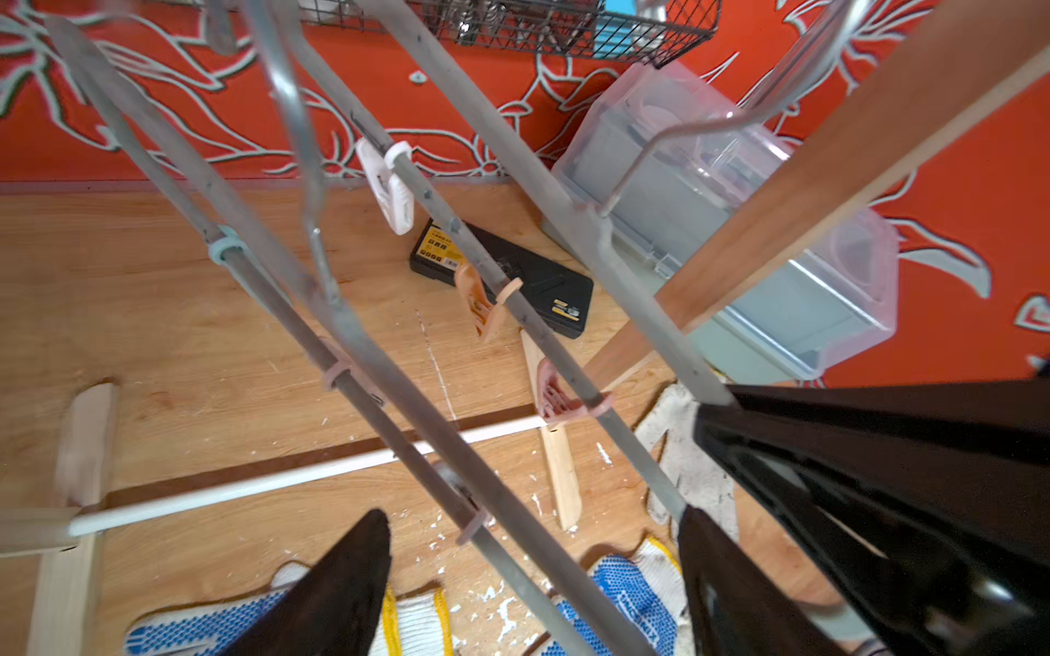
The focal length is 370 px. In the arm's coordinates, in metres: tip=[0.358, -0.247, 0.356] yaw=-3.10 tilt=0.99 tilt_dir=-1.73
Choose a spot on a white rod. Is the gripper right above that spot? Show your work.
White rod: at (111, 517)
Going straight down, the gripper lands at: (491, 526)
Gap right in the image ≈ -0.259 m
Gap up in the image ≈ 0.007 m
Image right, in the arm's axes = (cos(yaw), sin(yaw)) = (cos(-3.10), sin(-3.10)) = (-0.999, -0.042)
Image up, in the arm's axes = (-sin(yaw), cos(yaw)) = (0.042, -0.999)
Move = gap right · image right + gap up · image up = -0.259 · (-0.999, -0.042) + 0.007 · (0.042, -0.999) = (0.259, 0.004) m
Target = tip + move = (0.358, -0.247) + (0.259, 0.004) = (0.617, -0.243) m
Distance to move = √(0.259² + 0.004²) = 0.259 m
Lined up (within 0.02 m)? 0.259 ≥ 0.02, so no
